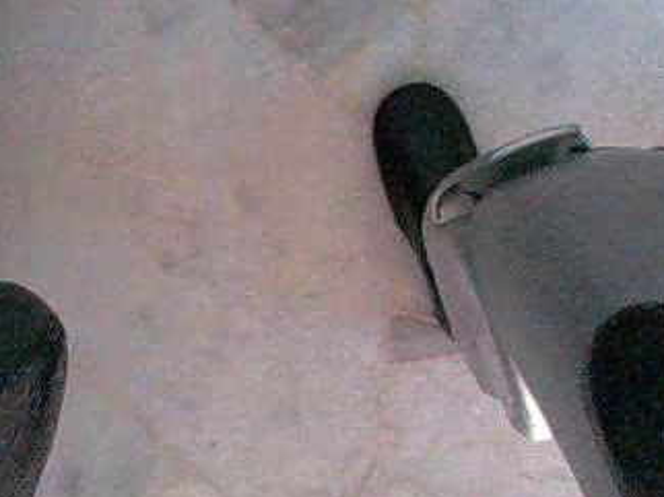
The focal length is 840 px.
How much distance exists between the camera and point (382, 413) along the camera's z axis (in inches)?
25.44

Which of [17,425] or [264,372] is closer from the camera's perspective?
[17,425]

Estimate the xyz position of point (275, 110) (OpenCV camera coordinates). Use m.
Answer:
(-0.041, -0.098, 0.602)

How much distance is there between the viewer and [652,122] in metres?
0.604

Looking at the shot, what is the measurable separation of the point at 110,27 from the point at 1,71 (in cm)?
8.7

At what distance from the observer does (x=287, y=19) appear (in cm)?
59.0

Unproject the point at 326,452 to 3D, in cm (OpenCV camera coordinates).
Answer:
(-0.5, 16.0, 65.4)

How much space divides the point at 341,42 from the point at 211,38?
0.091 m

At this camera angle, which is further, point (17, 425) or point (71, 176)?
point (71, 176)

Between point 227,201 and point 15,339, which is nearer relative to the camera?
point 15,339

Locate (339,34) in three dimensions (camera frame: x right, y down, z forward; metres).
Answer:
(0.004, -0.149, 0.592)

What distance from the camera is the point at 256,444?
65.3cm

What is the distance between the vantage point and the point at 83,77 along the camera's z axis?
0.597 m

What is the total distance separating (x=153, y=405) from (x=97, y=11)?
29.8 centimetres

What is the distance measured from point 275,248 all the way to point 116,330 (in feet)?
0.459

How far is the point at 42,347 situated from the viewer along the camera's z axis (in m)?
0.092

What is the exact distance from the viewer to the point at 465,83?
0.599 m

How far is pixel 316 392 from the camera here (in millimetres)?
644

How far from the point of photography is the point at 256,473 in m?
0.659

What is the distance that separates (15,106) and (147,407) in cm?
24.9

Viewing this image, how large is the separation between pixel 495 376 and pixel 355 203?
0.360m
